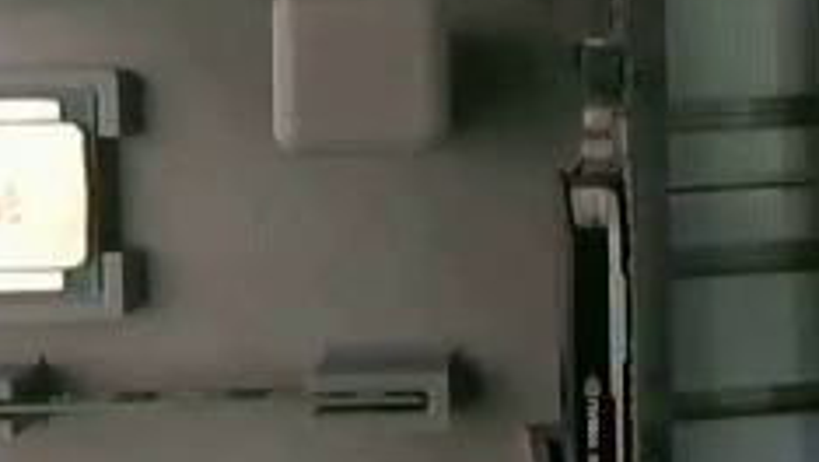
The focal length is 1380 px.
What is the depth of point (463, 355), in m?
0.373
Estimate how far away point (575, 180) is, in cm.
31.0
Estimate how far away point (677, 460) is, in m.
0.381
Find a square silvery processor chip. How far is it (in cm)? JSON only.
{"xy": [5, 183], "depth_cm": 35.1}
